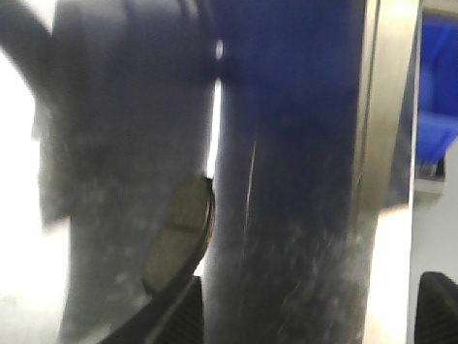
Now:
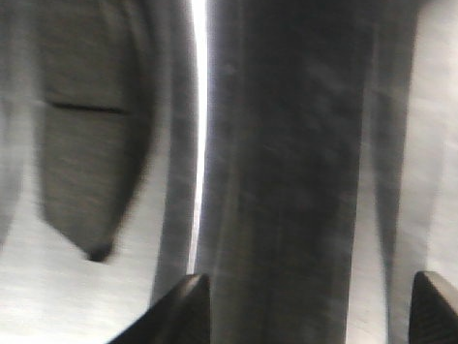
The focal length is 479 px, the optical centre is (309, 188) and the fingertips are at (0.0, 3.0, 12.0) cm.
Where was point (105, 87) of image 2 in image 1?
[196, 220]
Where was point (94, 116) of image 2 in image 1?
[188, 231]
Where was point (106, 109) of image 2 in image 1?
[194, 229]
